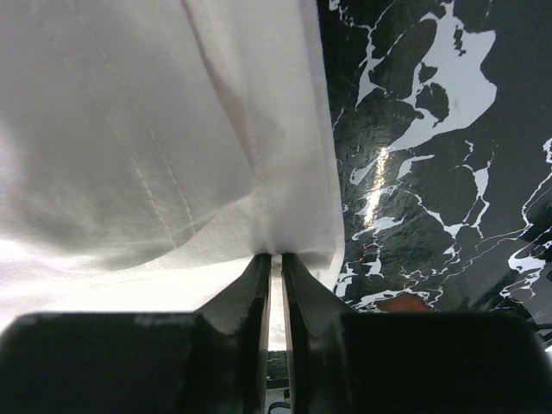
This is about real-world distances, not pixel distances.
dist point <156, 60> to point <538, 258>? 20.2 cm.
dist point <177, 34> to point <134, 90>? 1.9 cm.
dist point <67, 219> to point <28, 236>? 2.1 cm.
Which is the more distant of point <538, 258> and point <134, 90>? Point <538, 258>.
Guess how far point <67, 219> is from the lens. 11.7 cm.
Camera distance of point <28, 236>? 12.2 cm.
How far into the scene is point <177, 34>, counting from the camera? 7.5 cm.
